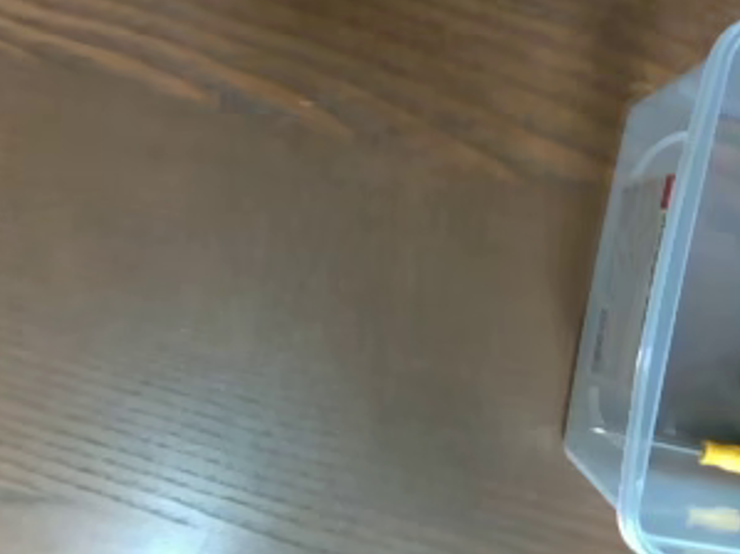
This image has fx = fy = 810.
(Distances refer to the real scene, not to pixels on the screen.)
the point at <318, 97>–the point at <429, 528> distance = 19 cm
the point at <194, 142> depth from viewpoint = 34 cm
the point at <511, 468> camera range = 36 cm
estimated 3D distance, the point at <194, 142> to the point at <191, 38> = 4 cm
